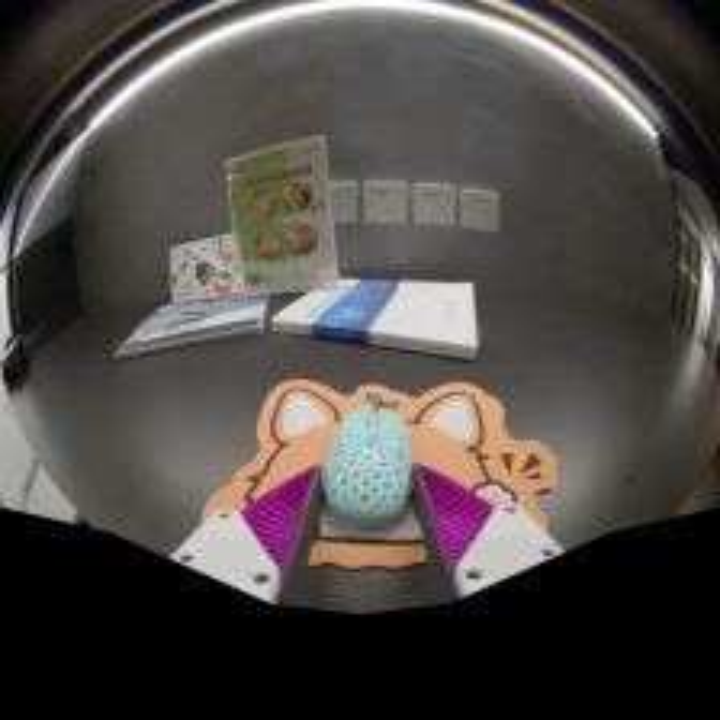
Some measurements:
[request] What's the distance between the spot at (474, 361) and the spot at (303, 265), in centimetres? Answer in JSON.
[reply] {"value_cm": 37}
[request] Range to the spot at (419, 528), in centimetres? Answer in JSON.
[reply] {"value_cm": 15}
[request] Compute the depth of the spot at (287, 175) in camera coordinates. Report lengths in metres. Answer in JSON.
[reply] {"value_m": 0.43}
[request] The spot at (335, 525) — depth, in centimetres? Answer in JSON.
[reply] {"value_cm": 16}
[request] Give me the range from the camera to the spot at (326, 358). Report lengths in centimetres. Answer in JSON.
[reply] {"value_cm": 35}
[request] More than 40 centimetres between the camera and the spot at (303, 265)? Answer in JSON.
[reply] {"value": true}
